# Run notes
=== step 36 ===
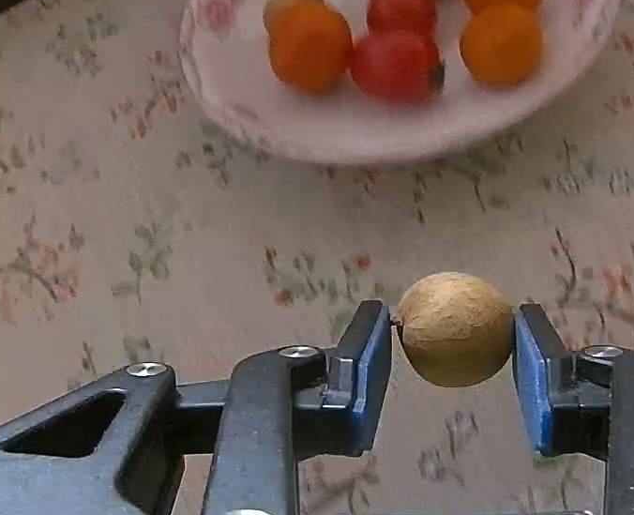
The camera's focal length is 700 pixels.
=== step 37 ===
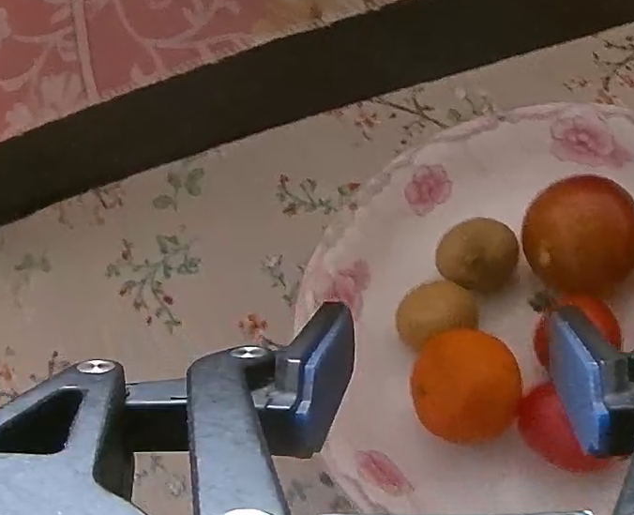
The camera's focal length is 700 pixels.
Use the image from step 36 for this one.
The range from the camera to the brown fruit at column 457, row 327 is 15 centimetres.
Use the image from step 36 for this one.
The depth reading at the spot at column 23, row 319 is 27 centimetres.
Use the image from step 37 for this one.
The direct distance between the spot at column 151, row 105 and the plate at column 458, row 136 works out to 14 centimetres.
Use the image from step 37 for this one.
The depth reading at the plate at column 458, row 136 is 27 centimetres.
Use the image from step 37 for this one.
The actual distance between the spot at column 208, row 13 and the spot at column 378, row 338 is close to 16 centimetres.
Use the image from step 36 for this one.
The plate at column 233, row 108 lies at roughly 26 centimetres from the camera.
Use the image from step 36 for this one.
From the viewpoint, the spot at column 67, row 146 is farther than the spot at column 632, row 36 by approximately 5 centimetres.
